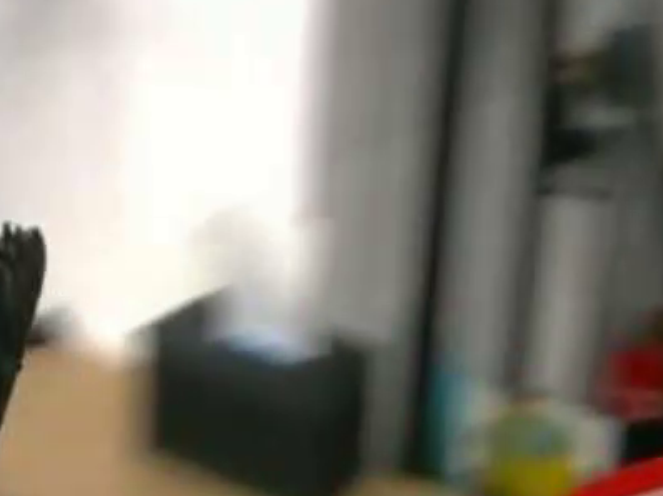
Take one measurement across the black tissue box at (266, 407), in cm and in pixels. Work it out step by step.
Actual size ≈ 19.9 cm
Edges: (153, 369), (360, 439)
Size in pixels = sqrt((360 - 153)^2 + (439 - 369)^2) = 219 px
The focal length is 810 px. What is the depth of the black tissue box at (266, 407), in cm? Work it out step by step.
Depth = focal length * actual size / size in pixels = 810 * 19.9 / 219 = 73.6 cm
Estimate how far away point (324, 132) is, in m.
0.813
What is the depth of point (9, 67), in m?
0.958
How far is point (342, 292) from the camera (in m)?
0.914
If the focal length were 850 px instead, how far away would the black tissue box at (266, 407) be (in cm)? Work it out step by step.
Depth = focal length * actual size / size in pixels = 850 * 19.9 / 219 = 77.2 cm
